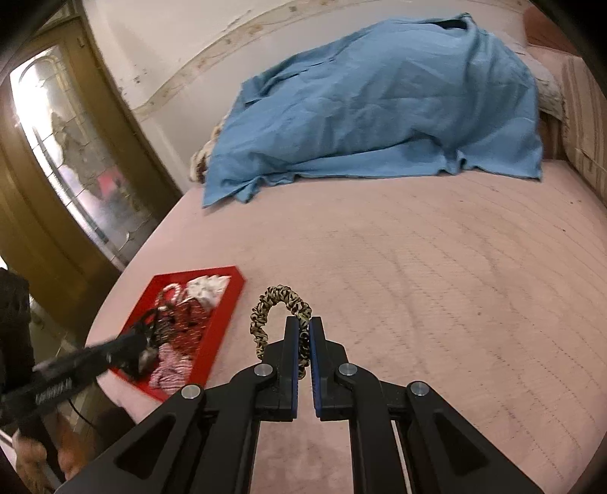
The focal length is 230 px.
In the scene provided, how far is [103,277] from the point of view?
81.6cm

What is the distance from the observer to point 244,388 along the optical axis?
0.216 feet

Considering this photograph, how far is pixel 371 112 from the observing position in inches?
16.42

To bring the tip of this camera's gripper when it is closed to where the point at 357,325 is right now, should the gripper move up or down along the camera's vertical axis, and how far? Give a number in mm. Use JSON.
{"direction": "down", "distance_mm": 36}

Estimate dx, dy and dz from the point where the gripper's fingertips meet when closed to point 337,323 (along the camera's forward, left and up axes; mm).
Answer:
(139, -43, -36)

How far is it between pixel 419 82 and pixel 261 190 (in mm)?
493

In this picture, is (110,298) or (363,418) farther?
(110,298)

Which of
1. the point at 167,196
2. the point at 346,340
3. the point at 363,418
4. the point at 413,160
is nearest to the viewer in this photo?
the point at 363,418

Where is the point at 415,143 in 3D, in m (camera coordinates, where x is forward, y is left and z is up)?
(0.434, -0.265, 0.273)

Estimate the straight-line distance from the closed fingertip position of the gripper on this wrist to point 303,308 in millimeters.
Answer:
11

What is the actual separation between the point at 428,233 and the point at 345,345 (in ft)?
0.67

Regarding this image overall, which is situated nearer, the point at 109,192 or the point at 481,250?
the point at 481,250

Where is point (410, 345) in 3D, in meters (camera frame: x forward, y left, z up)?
(0.214, -0.117, -0.087)

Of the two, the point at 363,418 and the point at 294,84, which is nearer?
the point at 363,418

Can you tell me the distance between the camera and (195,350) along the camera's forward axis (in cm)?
26.8

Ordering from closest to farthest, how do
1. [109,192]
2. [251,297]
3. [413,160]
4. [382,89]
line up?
[251,297]
[382,89]
[413,160]
[109,192]

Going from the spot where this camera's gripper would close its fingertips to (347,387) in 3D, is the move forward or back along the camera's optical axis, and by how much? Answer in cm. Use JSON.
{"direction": "back", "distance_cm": 5.8}

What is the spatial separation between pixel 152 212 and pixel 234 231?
34.87 inches

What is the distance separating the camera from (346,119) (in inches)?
17.71

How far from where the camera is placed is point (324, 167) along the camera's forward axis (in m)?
0.54

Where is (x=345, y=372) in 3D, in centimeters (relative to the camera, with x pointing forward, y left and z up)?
(7.6, -1.6, -3.9)

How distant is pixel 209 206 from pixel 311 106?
43.2 cm

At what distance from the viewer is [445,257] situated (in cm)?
26.9

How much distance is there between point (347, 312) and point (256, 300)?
0.14 m

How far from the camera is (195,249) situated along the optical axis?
52.3 centimetres

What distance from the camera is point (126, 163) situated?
2.907 ft

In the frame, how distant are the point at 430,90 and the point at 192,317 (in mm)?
611
